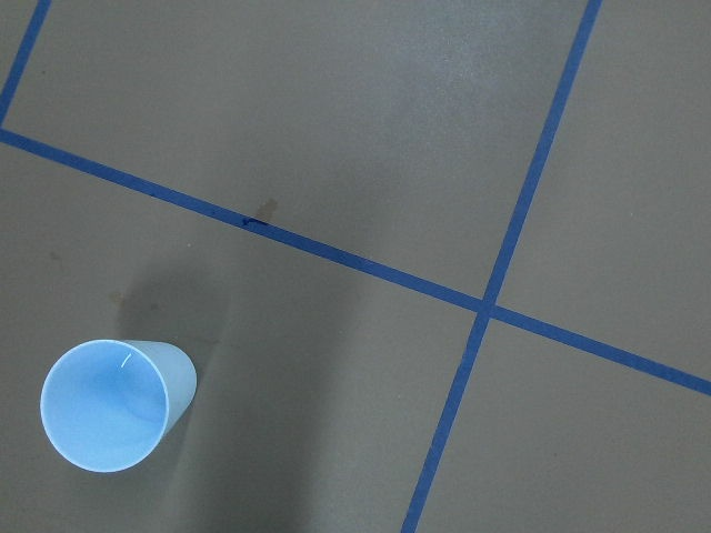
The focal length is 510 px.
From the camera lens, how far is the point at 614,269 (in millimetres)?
383

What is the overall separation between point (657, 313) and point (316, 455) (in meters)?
0.275

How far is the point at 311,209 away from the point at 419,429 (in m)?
0.183

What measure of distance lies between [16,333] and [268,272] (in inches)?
7.72

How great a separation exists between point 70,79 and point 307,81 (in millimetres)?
182

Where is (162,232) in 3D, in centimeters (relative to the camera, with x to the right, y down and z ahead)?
(-14.6, -2.4, 38.7)

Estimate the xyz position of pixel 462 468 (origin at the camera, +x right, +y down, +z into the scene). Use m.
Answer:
(0.079, 0.151, 0.379)

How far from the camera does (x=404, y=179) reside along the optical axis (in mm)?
387

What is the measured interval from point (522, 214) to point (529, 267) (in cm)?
4.0

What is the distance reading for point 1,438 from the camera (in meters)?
0.383

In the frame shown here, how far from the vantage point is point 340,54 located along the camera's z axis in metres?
0.391

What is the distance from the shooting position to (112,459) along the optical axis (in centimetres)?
30.7

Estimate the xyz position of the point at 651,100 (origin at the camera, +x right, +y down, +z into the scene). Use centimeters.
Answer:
(22.5, -12.5, 38.8)

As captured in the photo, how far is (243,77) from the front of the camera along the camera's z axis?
15.40 inches

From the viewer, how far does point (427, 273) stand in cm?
38.4

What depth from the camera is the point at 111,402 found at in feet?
1.179

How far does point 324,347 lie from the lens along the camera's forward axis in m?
0.383
